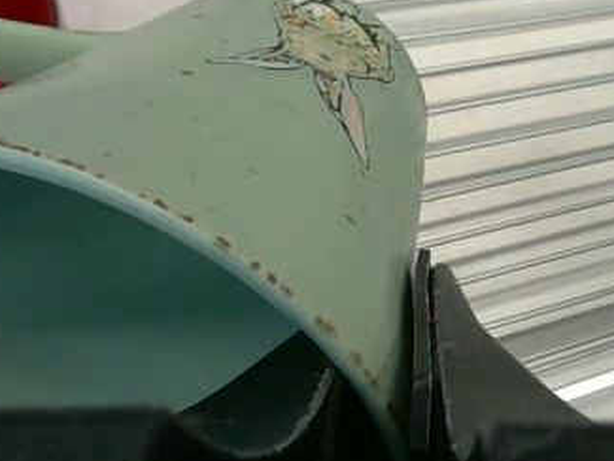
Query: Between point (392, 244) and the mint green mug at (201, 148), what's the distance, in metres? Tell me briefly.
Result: About 0.04 meters, straight-line.
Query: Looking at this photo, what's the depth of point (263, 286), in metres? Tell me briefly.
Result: It's roughly 0.09 meters from the lens.
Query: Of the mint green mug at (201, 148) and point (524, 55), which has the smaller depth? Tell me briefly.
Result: The mint green mug at (201, 148) is closer to the camera.
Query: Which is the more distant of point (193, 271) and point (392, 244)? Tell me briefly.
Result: Farther: point (193, 271)
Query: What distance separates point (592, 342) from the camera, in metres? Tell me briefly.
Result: Looks like 0.42 meters.
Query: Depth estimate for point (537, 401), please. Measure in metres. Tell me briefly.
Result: About 0.08 meters from the camera.
